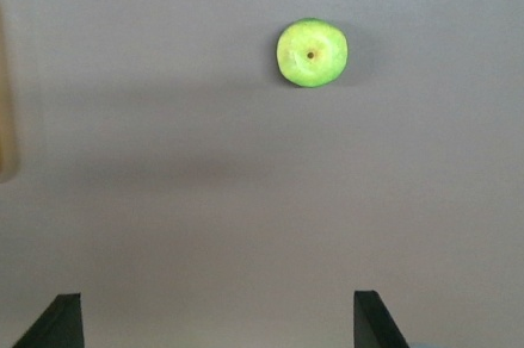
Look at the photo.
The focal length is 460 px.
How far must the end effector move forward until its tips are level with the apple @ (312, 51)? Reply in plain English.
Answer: Moving straight along its axis, the tool tip reaches the level of the apple @ (312, 51) after 352mm.
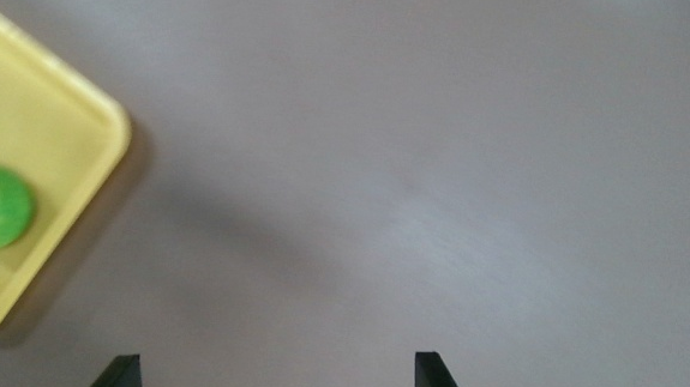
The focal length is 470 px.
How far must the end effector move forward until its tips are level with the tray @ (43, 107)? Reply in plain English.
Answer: Moving straight along its axis, the tool tip reaches the level of the tray @ (43, 107) after 303mm.
